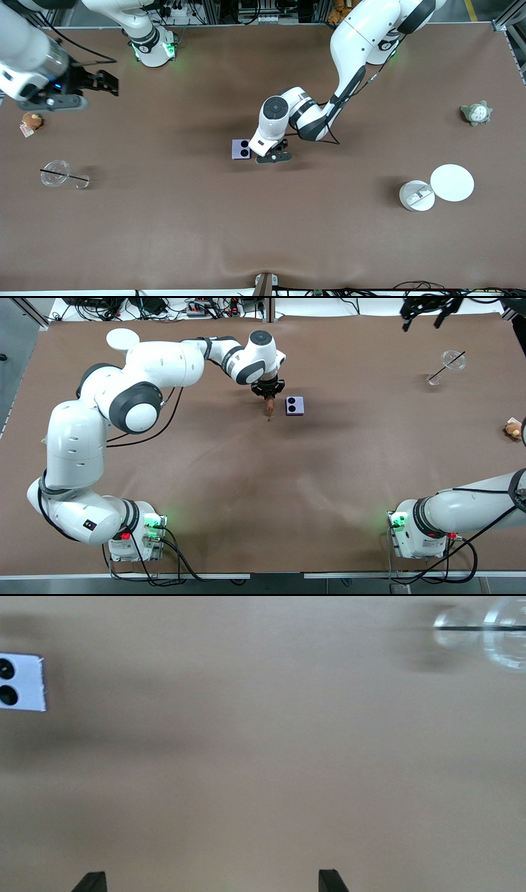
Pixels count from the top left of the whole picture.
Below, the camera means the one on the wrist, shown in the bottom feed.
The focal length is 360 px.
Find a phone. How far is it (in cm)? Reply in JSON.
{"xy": [18, 682], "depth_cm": 53.7}
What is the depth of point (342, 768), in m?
0.600
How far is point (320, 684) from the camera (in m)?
0.556
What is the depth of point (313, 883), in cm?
67.3
